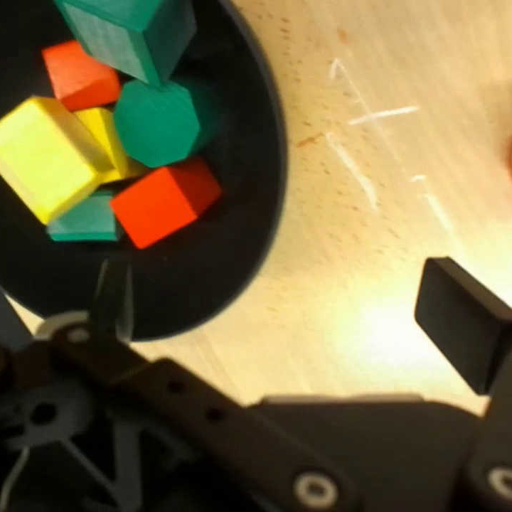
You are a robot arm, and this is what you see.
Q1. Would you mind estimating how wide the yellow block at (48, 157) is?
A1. 41 mm

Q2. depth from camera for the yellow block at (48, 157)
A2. 211 mm

